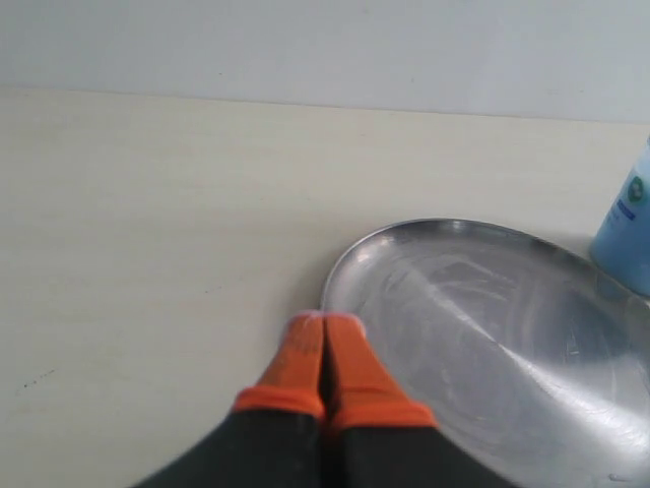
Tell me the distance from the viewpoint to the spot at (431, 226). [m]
0.443 m

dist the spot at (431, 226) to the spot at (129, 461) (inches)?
11.5 in

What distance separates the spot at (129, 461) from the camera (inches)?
10.3 in

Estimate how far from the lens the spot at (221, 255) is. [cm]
40.0 cm

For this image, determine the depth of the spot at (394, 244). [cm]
42.5 cm

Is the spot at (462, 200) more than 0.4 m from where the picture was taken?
yes

